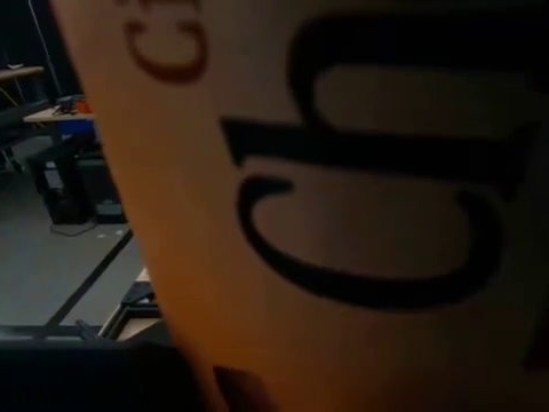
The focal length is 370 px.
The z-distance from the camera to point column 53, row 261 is 2.47m.
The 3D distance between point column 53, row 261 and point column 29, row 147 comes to 1.82m.
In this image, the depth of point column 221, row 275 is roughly 0.06m.
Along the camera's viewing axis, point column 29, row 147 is 3.74m out.
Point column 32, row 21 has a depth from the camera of 3.82m.
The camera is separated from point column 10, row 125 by 3.48m.
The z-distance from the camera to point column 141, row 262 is 2.36m.
